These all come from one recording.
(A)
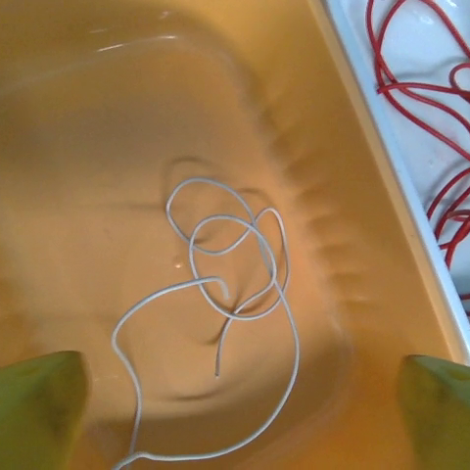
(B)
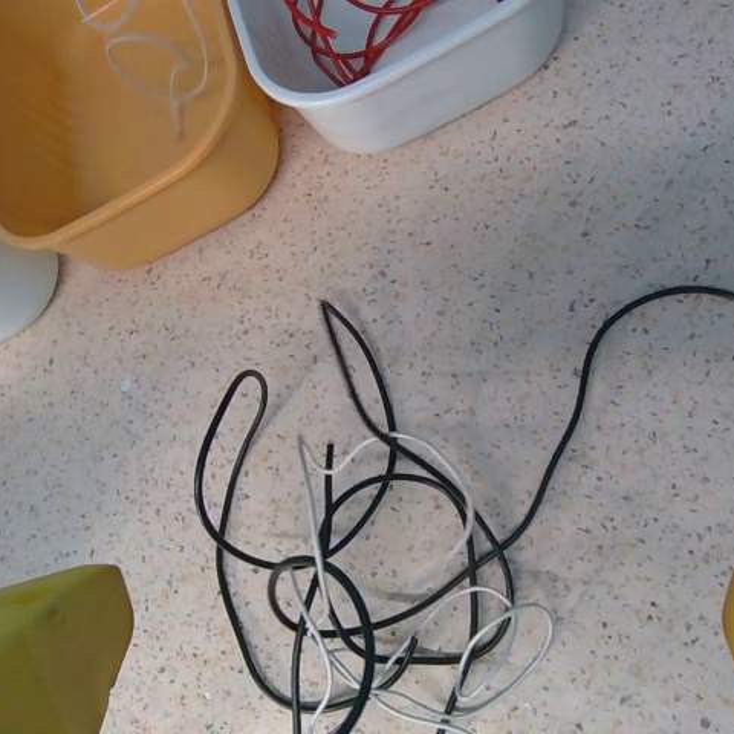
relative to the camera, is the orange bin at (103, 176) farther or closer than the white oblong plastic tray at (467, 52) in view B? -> Farther
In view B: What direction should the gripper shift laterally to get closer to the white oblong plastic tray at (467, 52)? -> Right
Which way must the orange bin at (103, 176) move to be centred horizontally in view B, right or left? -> Right
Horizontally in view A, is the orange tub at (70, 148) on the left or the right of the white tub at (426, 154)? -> Left
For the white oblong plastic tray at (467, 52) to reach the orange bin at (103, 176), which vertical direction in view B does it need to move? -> Down
